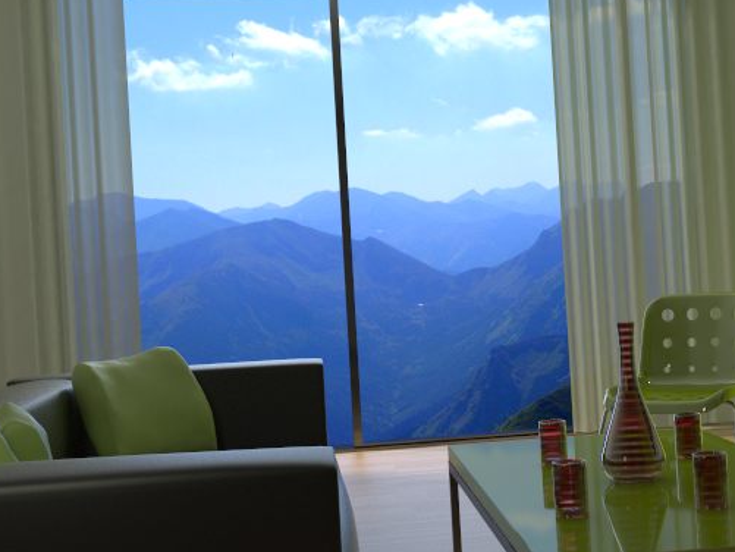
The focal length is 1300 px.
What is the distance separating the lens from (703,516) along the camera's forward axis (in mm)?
2743

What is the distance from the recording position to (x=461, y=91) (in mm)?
12829

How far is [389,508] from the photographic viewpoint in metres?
5.00

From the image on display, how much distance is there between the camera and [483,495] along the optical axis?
326cm

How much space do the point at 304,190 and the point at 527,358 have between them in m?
2.75

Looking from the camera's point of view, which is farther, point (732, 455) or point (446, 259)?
point (446, 259)

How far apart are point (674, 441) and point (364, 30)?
950cm

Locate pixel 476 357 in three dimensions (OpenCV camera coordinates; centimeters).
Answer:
(108, 81, 1284)

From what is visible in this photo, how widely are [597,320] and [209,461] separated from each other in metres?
4.73

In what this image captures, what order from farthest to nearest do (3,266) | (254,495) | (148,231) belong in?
(148,231) → (3,266) → (254,495)

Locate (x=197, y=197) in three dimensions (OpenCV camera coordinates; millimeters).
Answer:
(-1625, -756, 12663)

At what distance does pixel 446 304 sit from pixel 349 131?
1956mm

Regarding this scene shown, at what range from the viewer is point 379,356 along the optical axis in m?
12.9

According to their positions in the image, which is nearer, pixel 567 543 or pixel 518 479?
pixel 567 543

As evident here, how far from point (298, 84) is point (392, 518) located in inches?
335

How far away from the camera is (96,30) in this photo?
644cm

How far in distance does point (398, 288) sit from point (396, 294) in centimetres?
6

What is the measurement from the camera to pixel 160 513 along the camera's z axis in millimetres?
1977

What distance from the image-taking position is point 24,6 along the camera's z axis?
21.3 ft

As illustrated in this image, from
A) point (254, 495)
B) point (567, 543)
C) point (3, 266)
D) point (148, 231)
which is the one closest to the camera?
point (254, 495)

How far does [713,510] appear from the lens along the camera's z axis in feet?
9.17

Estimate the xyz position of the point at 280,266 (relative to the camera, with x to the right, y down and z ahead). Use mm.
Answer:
(-835, -94, 12784)

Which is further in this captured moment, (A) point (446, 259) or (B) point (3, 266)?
(A) point (446, 259)
